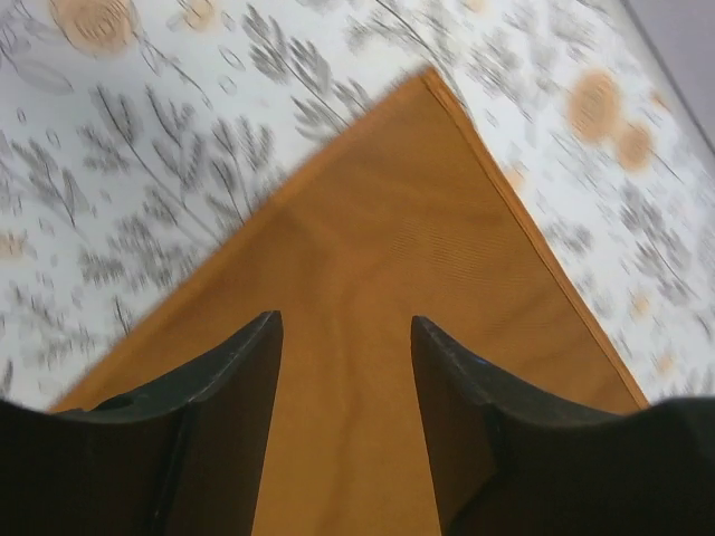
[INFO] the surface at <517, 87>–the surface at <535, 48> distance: 2.3 cm
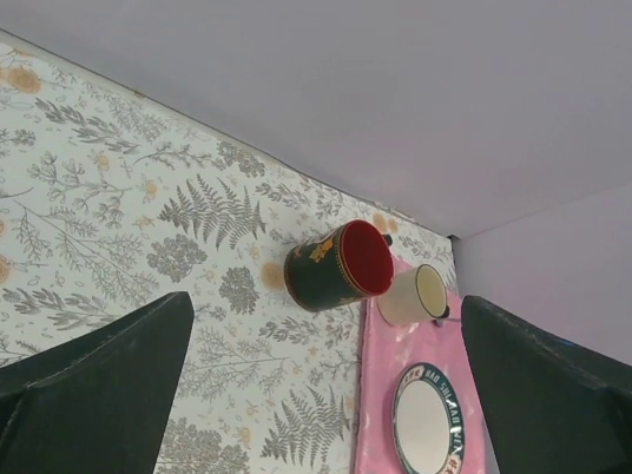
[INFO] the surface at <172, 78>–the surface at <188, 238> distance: 19.7 cm
